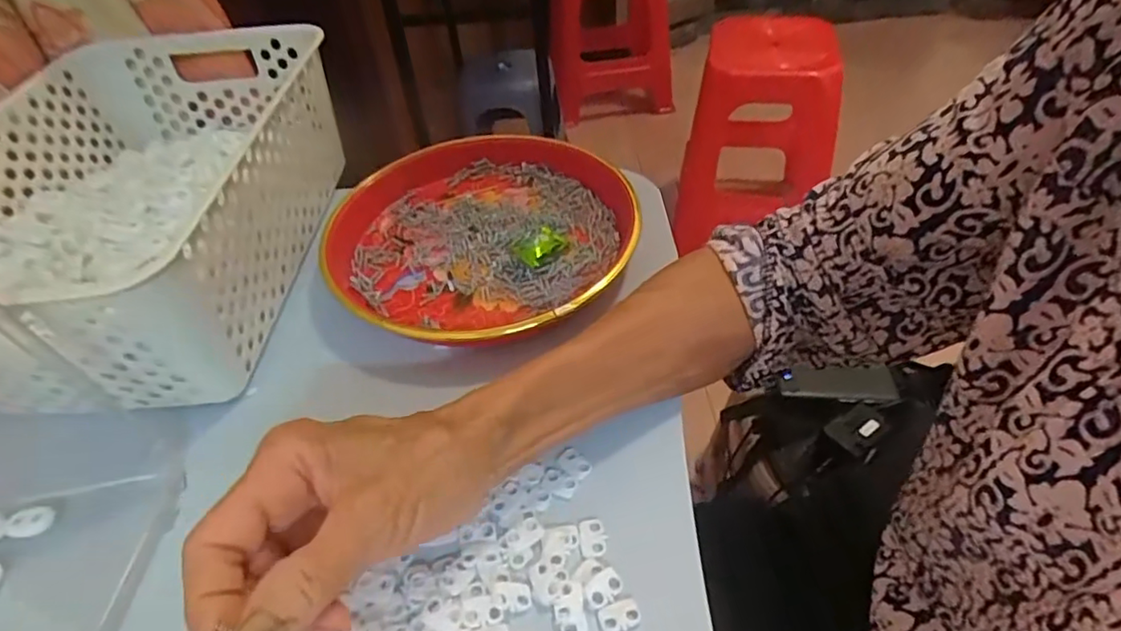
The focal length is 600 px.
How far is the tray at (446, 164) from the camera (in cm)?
43.5
